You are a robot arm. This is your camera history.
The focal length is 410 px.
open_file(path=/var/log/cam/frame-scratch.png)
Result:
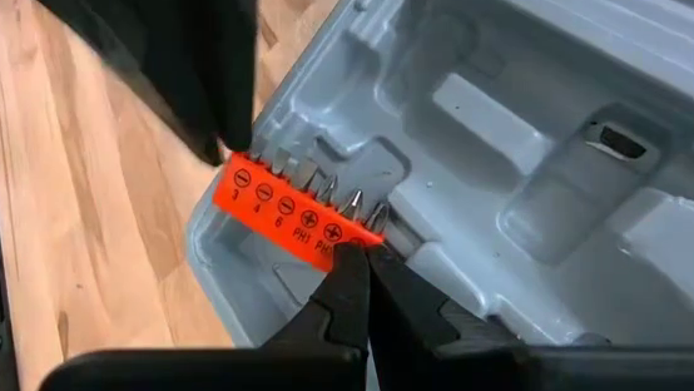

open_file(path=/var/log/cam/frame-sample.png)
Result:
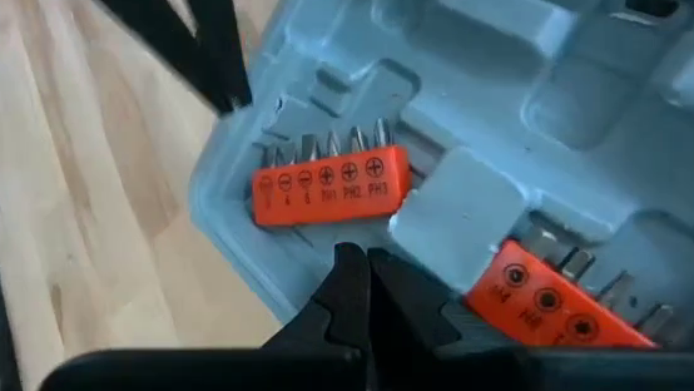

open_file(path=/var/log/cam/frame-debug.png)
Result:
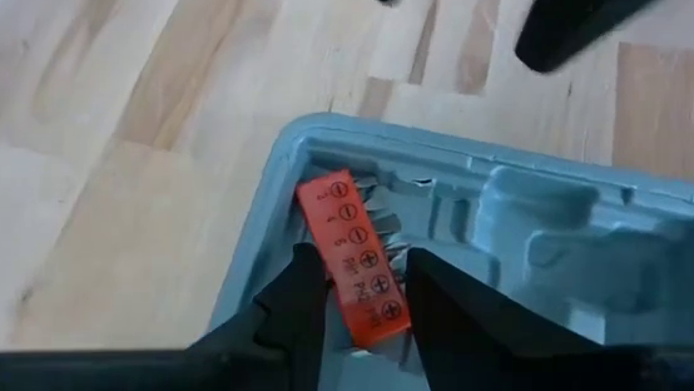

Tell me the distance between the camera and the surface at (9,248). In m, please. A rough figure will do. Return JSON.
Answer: {"answer_m": 0.14}
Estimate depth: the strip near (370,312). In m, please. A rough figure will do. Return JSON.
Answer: {"answer_m": 0.11}
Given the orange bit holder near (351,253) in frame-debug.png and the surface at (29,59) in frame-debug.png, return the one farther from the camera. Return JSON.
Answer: {"answer": "surface at (29,59) in frame-debug.png"}
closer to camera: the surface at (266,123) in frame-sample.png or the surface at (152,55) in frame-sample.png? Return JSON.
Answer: {"answer": "surface at (266,123) in frame-sample.png"}
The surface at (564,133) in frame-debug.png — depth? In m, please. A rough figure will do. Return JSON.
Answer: {"answer_m": 0.14}
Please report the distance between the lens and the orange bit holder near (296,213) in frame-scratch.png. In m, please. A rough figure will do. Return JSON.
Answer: {"answer_m": 0.11}
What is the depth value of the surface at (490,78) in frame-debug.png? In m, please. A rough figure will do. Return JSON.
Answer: {"answer_m": 0.15}
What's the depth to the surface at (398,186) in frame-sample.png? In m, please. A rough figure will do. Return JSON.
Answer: {"answer_m": 0.10}
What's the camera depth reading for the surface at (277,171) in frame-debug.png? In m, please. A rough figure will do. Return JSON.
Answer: {"answer_m": 0.12}
